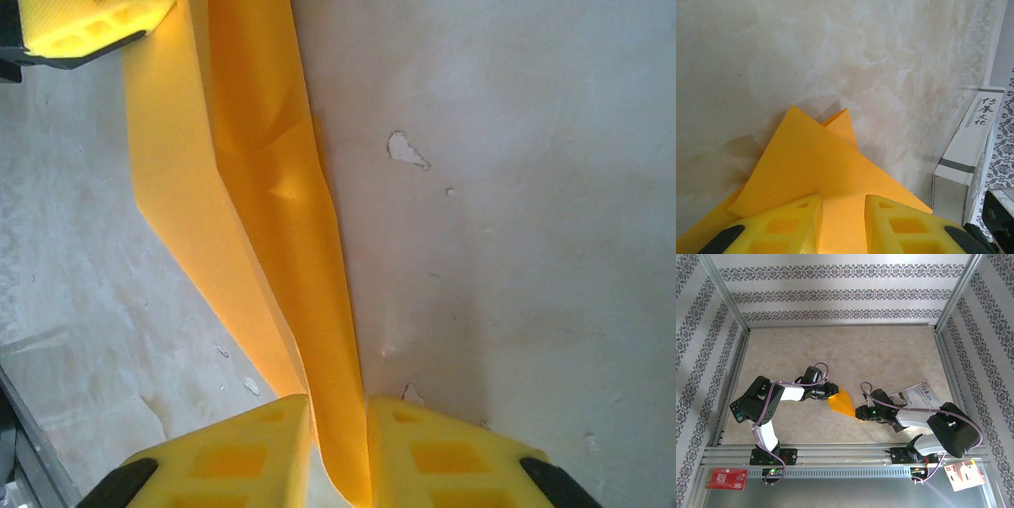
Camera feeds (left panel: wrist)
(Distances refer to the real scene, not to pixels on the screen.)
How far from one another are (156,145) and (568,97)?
0.449 feet

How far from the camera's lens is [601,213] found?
6.7cm

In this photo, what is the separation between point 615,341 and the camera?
0.217 ft

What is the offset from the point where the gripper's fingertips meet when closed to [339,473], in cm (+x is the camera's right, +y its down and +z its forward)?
(0.0, 1.5, 0.4)

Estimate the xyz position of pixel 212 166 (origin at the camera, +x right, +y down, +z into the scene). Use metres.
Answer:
(-0.040, -0.029, 0.131)

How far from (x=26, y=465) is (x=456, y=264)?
1.101 ft

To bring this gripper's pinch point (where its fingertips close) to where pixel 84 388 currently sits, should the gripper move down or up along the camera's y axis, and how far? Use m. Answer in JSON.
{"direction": "down", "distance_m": 0.030}

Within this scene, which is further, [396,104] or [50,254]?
[50,254]

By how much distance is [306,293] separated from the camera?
102 mm

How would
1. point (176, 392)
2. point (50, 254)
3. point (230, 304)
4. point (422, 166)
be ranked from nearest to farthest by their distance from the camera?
1. point (422, 166)
2. point (230, 304)
3. point (176, 392)
4. point (50, 254)

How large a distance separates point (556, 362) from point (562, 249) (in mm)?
20

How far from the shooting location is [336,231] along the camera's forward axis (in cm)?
10.1

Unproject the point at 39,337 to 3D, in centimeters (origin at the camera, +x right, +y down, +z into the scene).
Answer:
(-18.3, 4.8, 25.2)

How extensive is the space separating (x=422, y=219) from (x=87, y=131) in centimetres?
18.2

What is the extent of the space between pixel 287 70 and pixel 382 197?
44mm

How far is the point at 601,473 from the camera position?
6.8 cm

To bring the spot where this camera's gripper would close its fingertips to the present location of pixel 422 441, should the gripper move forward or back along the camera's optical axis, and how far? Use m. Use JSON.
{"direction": "back", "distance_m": 0.023}

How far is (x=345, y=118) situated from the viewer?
99 millimetres

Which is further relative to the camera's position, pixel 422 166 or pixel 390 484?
pixel 422 166

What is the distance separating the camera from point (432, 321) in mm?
86

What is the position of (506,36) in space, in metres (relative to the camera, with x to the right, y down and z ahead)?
(0.031, -0.040, 0.075)

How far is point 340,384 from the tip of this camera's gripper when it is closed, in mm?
7

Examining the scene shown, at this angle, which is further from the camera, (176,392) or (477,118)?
(176,392)

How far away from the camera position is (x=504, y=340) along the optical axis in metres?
0.077

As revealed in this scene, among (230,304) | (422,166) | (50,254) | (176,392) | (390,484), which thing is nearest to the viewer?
(390,484)

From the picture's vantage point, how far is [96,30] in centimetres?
13.7

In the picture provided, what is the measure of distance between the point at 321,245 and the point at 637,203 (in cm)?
6.3
